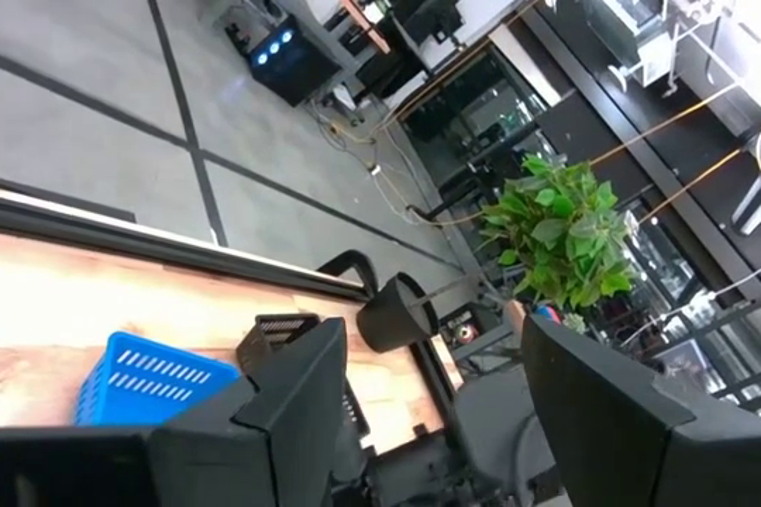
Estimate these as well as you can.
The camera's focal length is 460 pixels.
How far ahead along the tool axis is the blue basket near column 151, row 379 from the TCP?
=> That'd be 21.0 cm.
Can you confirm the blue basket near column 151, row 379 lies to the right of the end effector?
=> Nope.
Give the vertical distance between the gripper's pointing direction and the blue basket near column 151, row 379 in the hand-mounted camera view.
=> Moving 16.0 cm down aligns it.
